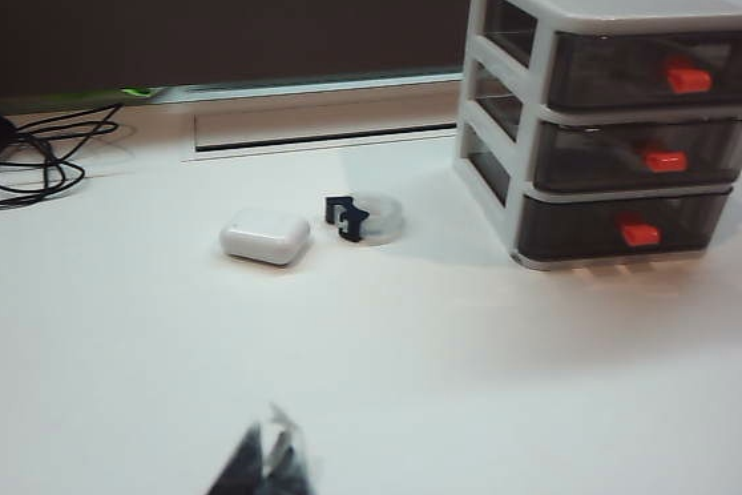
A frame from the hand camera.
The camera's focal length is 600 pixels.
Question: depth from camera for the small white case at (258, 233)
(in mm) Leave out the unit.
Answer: 392

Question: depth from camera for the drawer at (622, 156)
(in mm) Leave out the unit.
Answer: 357

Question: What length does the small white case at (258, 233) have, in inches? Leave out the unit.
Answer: 2.1

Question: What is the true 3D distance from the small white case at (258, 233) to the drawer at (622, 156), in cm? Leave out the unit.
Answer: 22.6

